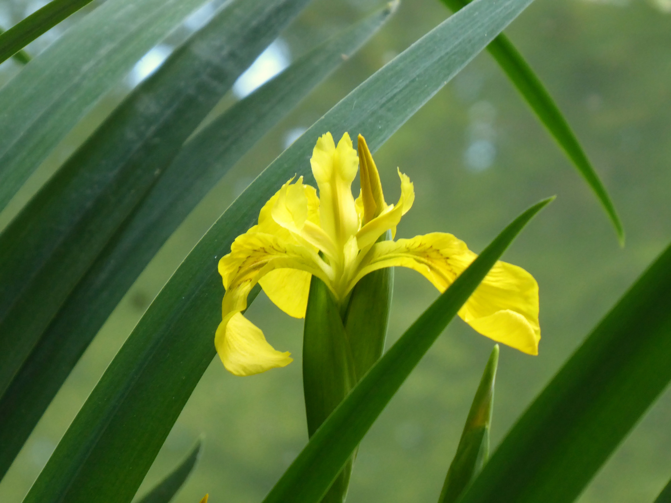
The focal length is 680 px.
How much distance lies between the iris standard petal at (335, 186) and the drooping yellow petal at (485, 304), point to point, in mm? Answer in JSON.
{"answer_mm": 48}

